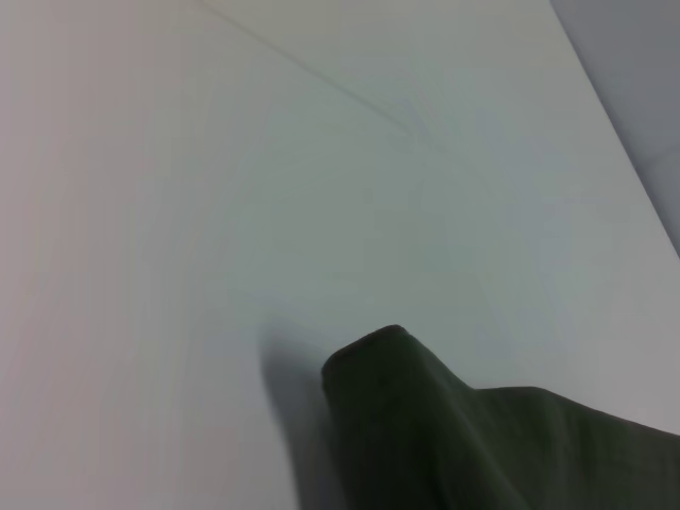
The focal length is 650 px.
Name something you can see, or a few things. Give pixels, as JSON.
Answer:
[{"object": "shirt", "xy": [425, 426]}]

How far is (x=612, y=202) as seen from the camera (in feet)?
2.192

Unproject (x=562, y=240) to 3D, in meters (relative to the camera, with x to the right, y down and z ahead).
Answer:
(0.176, -0.014, 0.498)

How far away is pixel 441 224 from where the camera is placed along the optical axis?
0.364 m

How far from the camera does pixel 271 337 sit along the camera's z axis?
0.743 feet

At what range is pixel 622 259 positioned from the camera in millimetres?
591

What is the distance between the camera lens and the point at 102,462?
16.3 cm

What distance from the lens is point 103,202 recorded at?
0.204 m

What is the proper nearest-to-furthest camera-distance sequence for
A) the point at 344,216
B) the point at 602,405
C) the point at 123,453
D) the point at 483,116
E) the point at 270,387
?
the point at 123,453 → the point at 270,387 → the point at 344,216 → the point at 602,405 → the point at 483,116

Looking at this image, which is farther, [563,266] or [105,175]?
[563,266]

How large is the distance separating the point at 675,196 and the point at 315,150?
25.71 inches

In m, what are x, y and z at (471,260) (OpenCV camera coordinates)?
(0.079, 0.001, 0.369)

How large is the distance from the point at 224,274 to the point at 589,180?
0.516 meters

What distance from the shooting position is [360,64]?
0.394 metres

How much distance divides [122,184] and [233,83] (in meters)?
0.094

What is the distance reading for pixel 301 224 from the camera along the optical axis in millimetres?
271

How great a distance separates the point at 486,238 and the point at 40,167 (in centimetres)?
27.3
